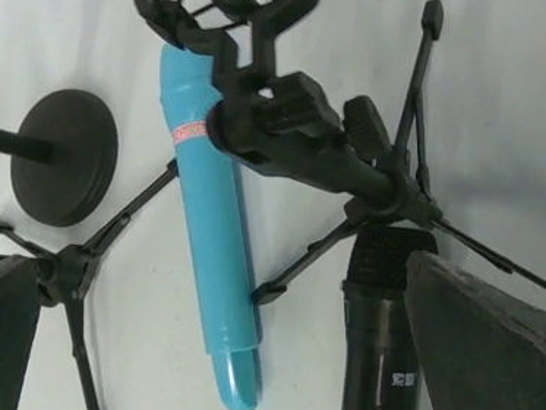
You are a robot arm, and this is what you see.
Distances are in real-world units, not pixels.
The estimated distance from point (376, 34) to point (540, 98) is 10.0 centimetres.
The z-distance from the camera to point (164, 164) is 44.3 centimetres.
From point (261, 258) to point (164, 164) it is 10.5 centimetres.
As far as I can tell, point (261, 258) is 39.4 centimetres from the camera.
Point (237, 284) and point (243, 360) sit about 4.4 centimetres from each other.
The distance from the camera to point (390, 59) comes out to 36.9 centimetres.
